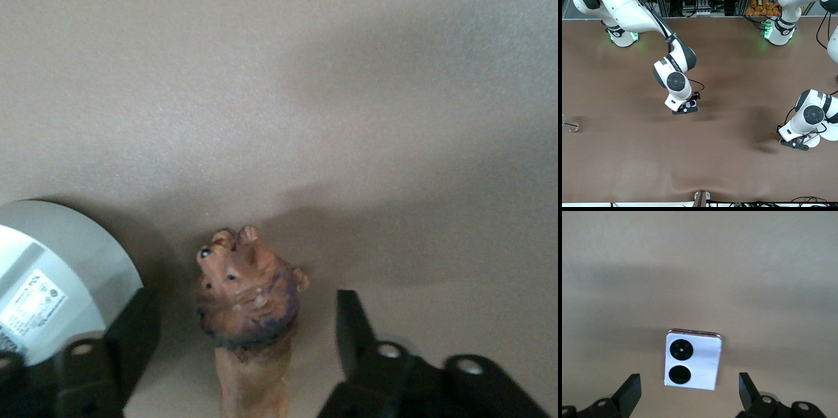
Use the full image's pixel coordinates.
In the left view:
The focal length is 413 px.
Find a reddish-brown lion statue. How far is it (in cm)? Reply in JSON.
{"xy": [248, 295], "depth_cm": 12.5}
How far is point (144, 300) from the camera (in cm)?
14.4
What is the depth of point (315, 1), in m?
0.174
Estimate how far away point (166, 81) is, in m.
0.189
